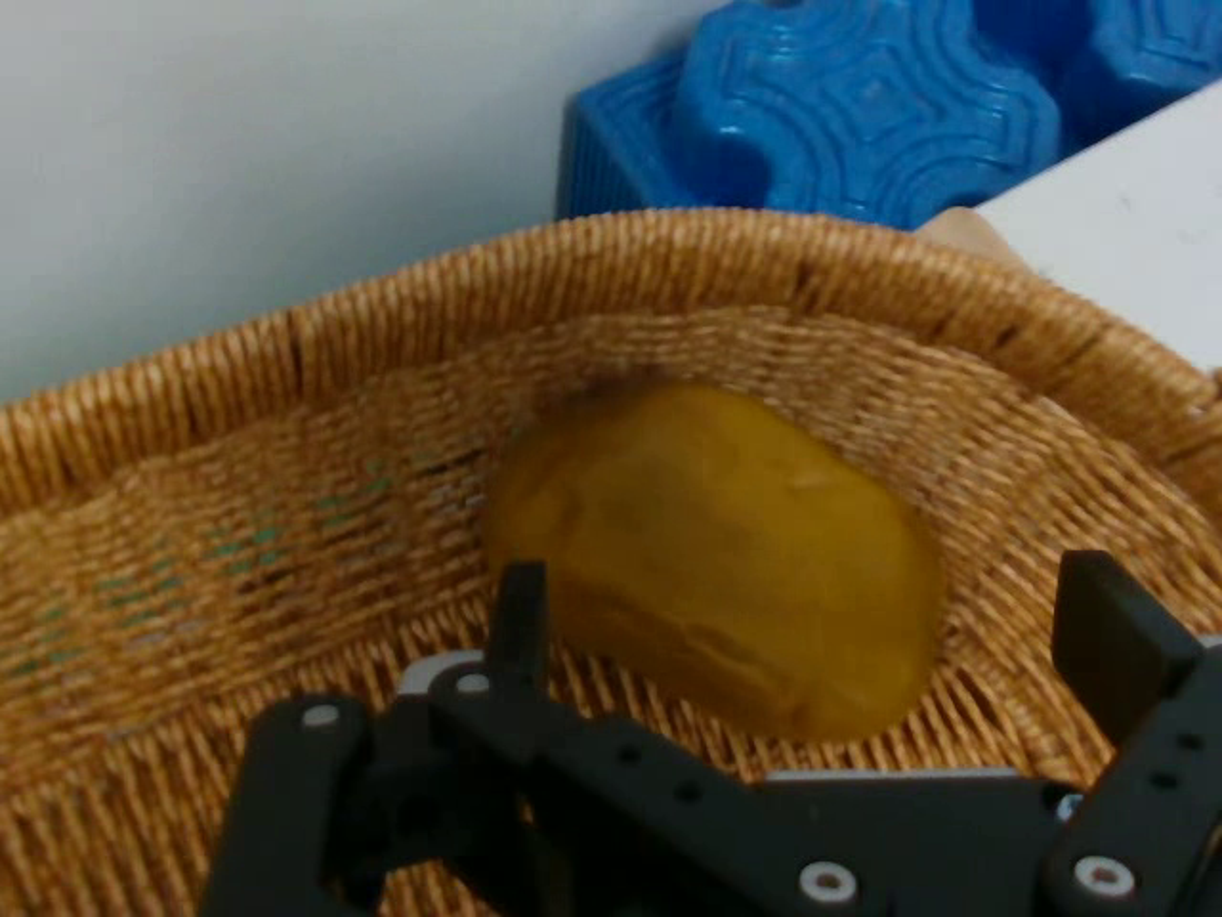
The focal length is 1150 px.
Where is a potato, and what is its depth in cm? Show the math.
Position in the image: (732, 562)
Edges: (512, 448), (934, 654)
Apparent size = √((934 − 512)² + (654 − 448)²) = 470 px
Actual size ≈ 9.2 cm
Depth = focal length × actual size ÷ apparent size = 1150 × 9.2 ÷ 470 = 22.5 cm
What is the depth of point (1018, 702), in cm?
25.7
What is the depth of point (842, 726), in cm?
21.5
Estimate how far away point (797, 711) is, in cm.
21.2
